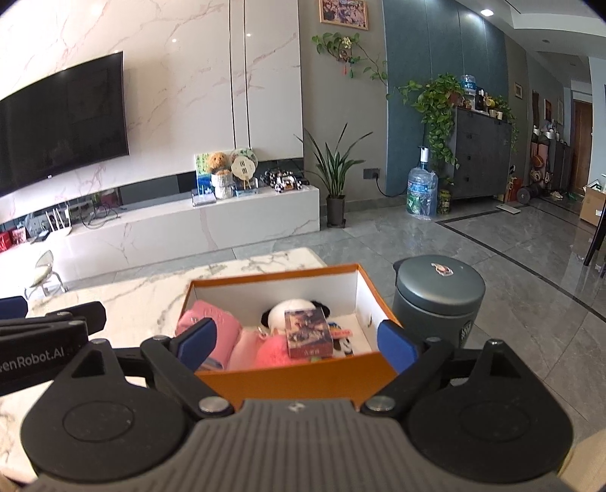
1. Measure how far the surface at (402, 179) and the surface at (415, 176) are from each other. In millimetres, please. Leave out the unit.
274
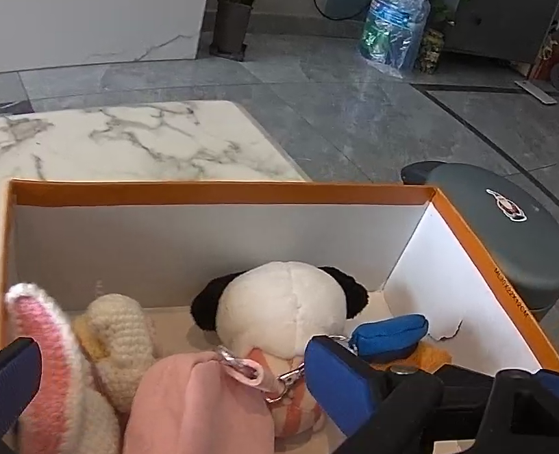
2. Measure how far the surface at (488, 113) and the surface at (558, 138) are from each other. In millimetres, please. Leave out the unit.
484
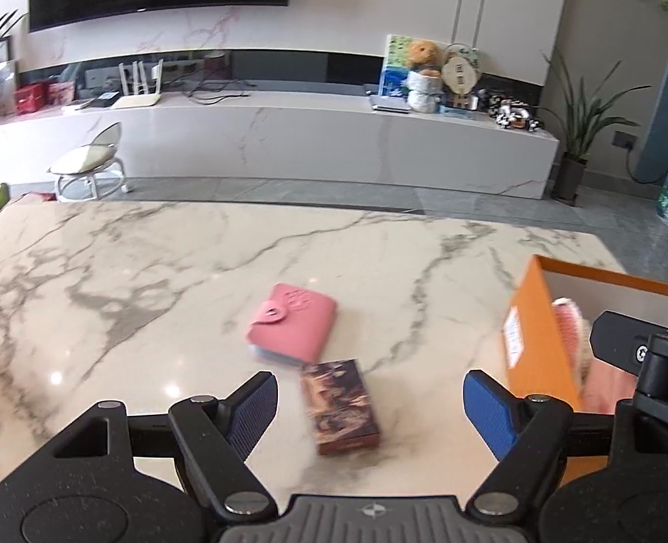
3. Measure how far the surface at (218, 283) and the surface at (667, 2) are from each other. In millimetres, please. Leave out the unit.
2384
